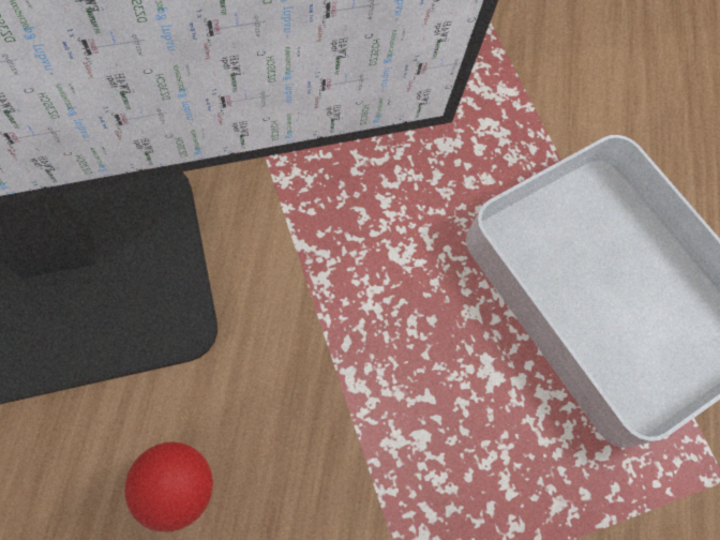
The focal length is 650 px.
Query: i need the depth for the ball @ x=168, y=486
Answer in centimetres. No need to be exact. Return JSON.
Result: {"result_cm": 40}
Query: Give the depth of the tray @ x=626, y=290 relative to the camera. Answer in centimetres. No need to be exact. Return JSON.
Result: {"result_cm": 53}
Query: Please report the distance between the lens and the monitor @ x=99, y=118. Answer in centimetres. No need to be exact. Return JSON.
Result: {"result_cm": 32}
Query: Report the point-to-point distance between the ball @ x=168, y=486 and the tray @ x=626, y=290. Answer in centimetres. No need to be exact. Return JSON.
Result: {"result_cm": 38}
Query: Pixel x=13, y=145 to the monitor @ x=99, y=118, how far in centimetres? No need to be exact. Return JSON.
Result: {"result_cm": 5}
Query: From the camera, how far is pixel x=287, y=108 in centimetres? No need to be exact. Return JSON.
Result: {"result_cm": 36}
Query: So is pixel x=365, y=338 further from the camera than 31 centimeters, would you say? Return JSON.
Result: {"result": true}
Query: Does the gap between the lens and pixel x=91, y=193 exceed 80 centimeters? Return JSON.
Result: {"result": false}
